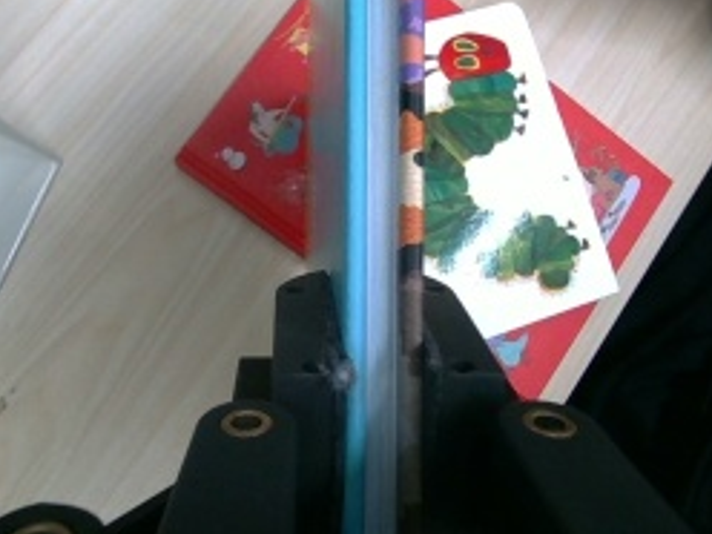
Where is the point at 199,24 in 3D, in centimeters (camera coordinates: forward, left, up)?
(34.9, 8.9, 13.7)

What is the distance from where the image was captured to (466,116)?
35.7 cm

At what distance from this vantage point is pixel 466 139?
355 millimetres

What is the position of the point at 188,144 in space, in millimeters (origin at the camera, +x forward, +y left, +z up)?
(332, 91, 66)

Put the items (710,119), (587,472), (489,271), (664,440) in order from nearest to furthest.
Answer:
1. (587,472)
2. (489,271)
3. (710,119)
4. (664,440)

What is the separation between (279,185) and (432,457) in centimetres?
27.5

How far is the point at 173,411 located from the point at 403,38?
11.26 inches

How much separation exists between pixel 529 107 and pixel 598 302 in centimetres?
12.3

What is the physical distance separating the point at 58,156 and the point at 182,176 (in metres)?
0.066

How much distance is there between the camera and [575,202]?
0.367 m

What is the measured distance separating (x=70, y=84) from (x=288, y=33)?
0.404 feet

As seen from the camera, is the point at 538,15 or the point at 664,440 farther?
the point at 664,440

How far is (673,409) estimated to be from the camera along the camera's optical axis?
462mm

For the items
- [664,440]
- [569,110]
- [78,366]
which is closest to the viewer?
[78,366]

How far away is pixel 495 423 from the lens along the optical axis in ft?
0.250

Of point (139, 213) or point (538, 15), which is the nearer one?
point (139, 213)

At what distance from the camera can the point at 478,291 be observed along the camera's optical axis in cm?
34.8

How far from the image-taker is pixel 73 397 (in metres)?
0.316

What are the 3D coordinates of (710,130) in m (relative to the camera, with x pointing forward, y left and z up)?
(0.421, -0.226, 0.087)

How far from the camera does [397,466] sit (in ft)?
0.265

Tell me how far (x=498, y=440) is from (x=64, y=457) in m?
0.303

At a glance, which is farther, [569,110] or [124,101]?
[569,110]

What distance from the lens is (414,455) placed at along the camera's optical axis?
8.1 centimetres
